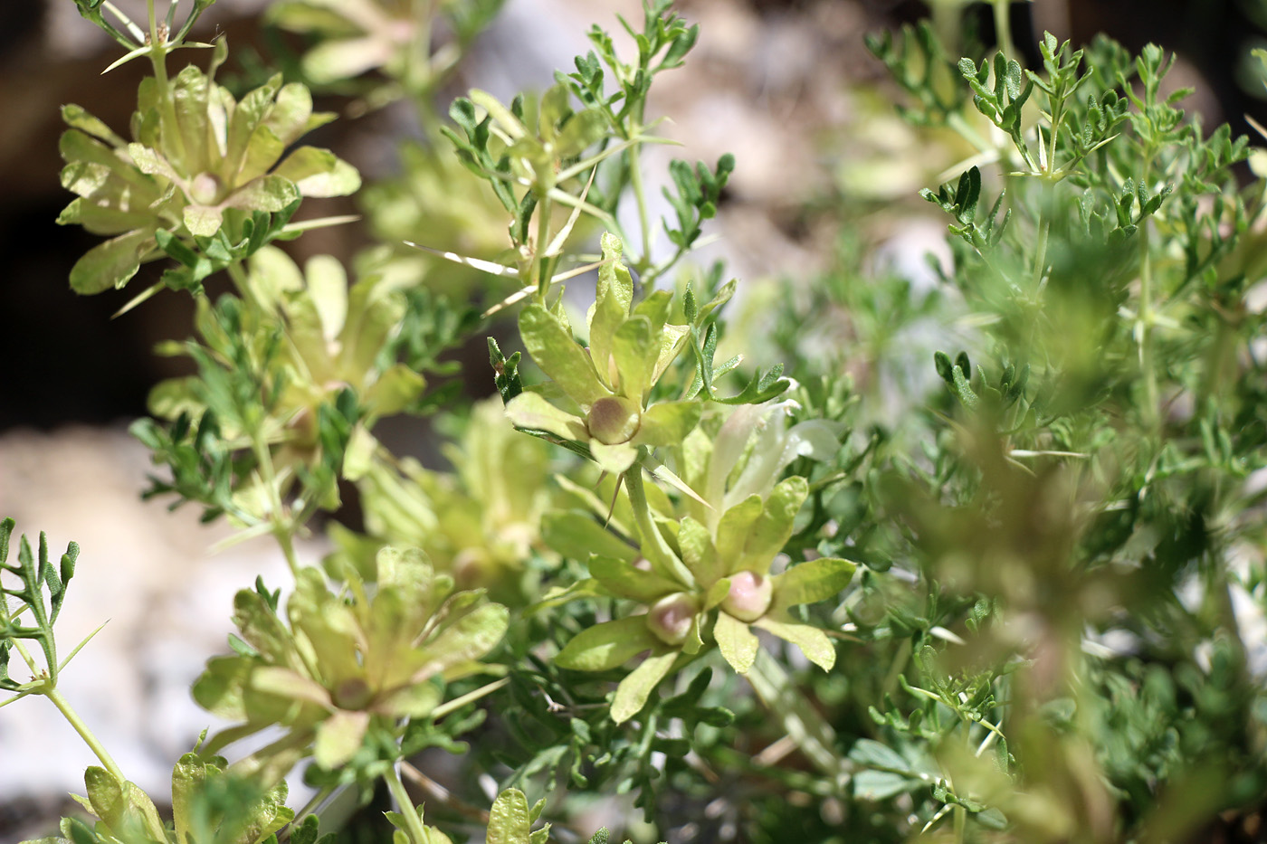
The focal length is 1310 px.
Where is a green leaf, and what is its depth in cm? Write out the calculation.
Location: (608, 647)
Edges: (555, 659), (654, 635)
Size in pixels = √((654 - 555)² + (659 - 635)²) = 102 px
Physical size ≈ 1.1 cm
Depth = focal length × physical size / size in pixels = 1310 × 1.1 / 102 = 14.1 cm
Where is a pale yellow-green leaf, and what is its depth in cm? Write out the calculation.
Location: (560, 355)
Edges: (523, 309), (595, 401)
Size in pixels = √((595 - 523)² + (401 - 309)²) = 117 px
Physical size ≈ 1.1 cm
Depth = focal length × physical size / size in pixels = 1310 × 1.1 / 117 = 12.3 cm
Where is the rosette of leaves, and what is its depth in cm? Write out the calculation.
Location: (345, 660)
Edges: (211, 711), (500, 604)
Size in pixels = √((500 - 211)² + (711 - 604)²) = 308 px
Physical size ≈ 3.2 cm
Depth = focal length × physical size / size in pixels = 1310 × 3.2 / 308 = 13.6 cm
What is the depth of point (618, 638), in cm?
14.3
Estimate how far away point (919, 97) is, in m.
0.187
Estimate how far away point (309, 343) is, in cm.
17.3
